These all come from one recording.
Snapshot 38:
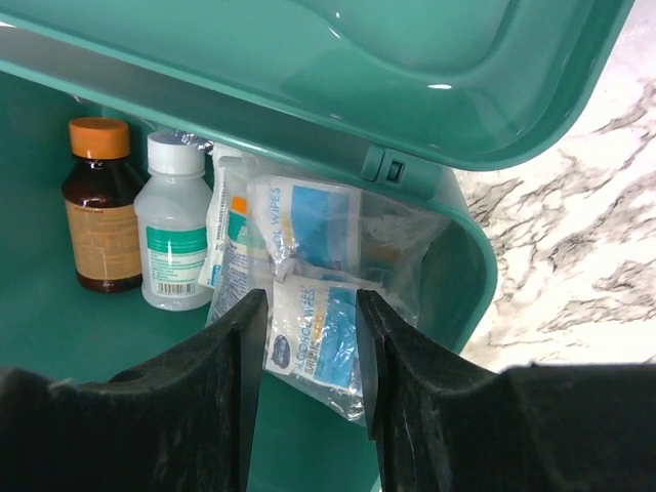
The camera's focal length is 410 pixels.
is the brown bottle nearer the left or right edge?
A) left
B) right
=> A
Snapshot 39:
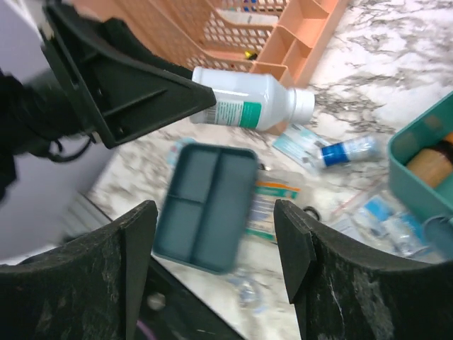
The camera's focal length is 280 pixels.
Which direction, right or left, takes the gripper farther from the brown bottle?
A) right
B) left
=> B
